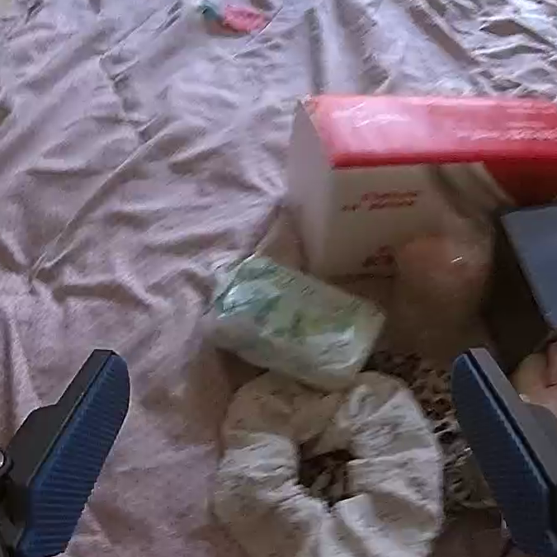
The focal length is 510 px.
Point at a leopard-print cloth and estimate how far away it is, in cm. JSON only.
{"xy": [431, 386], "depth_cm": 22.8}
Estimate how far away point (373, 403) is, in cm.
20.3
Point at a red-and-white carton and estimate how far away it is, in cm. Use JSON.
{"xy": [431, 172], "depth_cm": 23.6}
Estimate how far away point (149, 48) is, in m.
0.402
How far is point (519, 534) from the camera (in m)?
0.070
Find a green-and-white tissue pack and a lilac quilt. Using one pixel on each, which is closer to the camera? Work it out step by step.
Green-and-white tissue pack: pixel (299, 319), depth ~ 21.7 cm
Lilac quilt: pixel (133, 155), depth ~ 31.3 cm
Compare the depths: 21.7 < 31.3
Closer to the camera: green-and-white tissue pack
